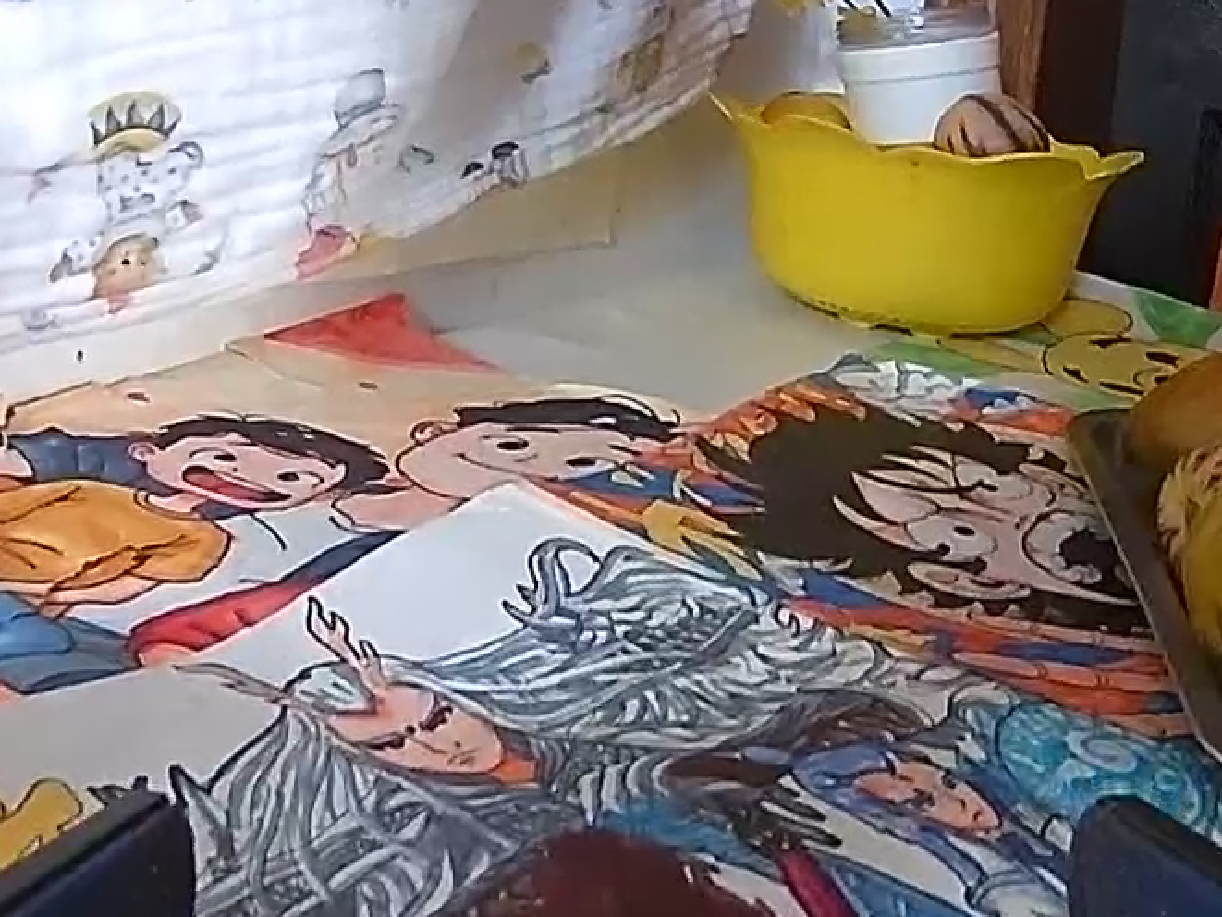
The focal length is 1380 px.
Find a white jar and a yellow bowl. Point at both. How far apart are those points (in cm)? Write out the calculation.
White jar: pixel (921, 61), depth ≈ 62.3 cm
Yellow bowl: pixel (860, 228), depth ≈ 63.3 cm
Difference in the image plane ≈ 8.6 cm
Depth difference = 63.3 − 62.3 = 1.0 cm
Straight-line distance = √(difference in the image plane² + depth difference²) = √(8.6² + 1.0²) = 8.7 cm
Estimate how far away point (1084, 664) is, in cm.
34.8
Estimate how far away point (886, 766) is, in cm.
28.0
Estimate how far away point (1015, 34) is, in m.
0.772
